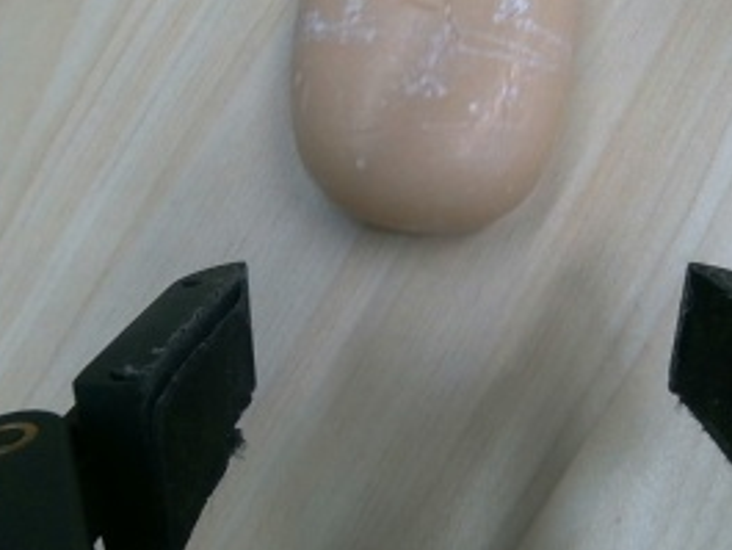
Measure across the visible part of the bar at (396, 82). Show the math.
True size ≈ 5.5 cm
Edges: (294, 82), (570, 82)
Apparent size = 570 - 294 = 276 px
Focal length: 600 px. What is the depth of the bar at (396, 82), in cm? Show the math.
Depth = focal length · true size / apparent size = 600 · 5.5 / 276 = 12.0 cm
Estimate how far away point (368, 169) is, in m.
0.115
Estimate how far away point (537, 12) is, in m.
0.117
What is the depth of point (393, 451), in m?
0.131
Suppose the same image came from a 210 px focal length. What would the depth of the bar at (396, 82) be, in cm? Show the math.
Depth = focal length · true size / apparent size = 210 · 5.5 / 276 = 4.2 cm
